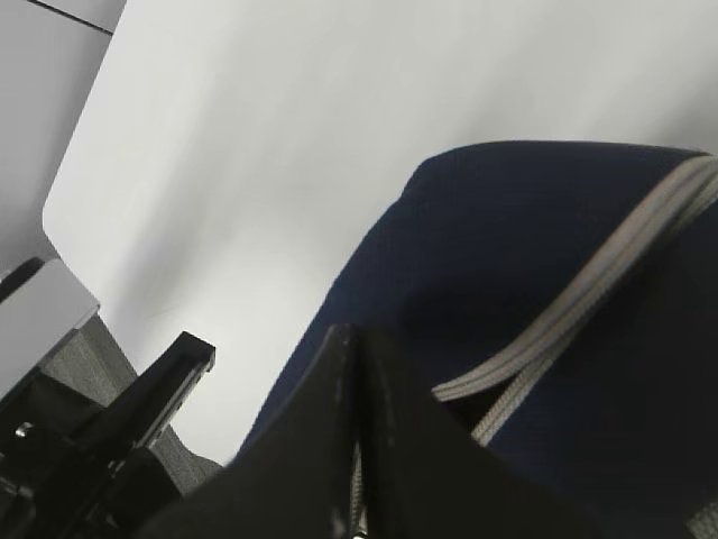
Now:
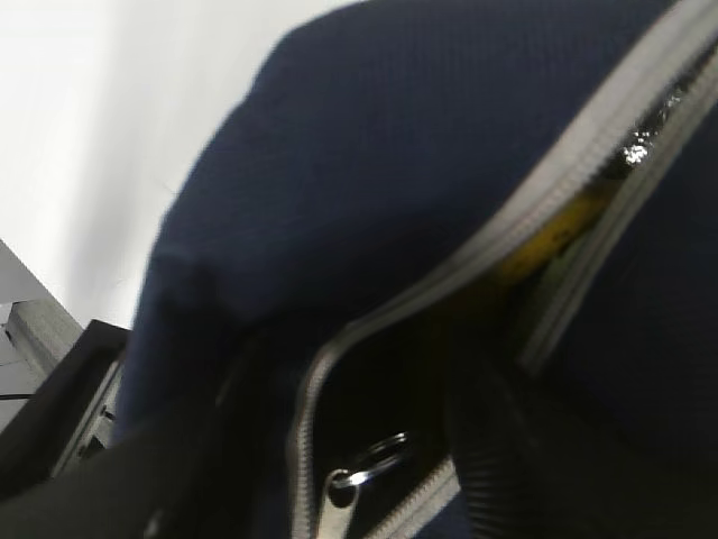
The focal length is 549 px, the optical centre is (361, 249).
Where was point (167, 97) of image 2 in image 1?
[240, 149]
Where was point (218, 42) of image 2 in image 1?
[293, 110]
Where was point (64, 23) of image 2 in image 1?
[160, 74]
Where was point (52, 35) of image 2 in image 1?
[146, 82]
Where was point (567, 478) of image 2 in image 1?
on the gripper
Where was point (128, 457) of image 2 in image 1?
on the gripper
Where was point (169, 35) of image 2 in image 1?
[252, 99]
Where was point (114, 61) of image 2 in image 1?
[199, 112]
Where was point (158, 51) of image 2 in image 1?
[240, 110]
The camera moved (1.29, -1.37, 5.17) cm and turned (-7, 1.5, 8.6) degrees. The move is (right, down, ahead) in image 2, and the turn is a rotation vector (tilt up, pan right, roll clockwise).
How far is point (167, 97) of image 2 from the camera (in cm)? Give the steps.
Same point in image 1: (240, 149)
Lens distortion: small
With the camera's turn undone = (240, 149) rotated by (7, -1.5, -8.6) degrees = (202, 98)
Disparity in x = 202 - 167 = 35 px
Pixels from centre = 202 - 361 = -159 px
Depth = (focal length * move right - pixels from centre * move ahead) / disparity = (549 * 1.29 - (-159) * 5.17) / 35 = (708.21 - (-822.03)) / 35 = 1530.24 / 35 = 43.7 cm
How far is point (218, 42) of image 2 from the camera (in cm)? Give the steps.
Same point in image 1: (293, 110)
Lens distortion: small
With the camera's turn undone = (293, 110) rotated by (7, -1.5, -8.6) degrees = (249, 49)
Disparity in x = 249 - 218 = 31 px
Pixels from centre = 249 - 361 = -112 px
Depth = (focal length * move right - pixels from centre * move ahead) / disparity = (549 * 1.29 - (-112) * 5.17) / 31 = (708.21 - (-579.04)) / 31 = 1287.25 / 31 = 41.5 cm
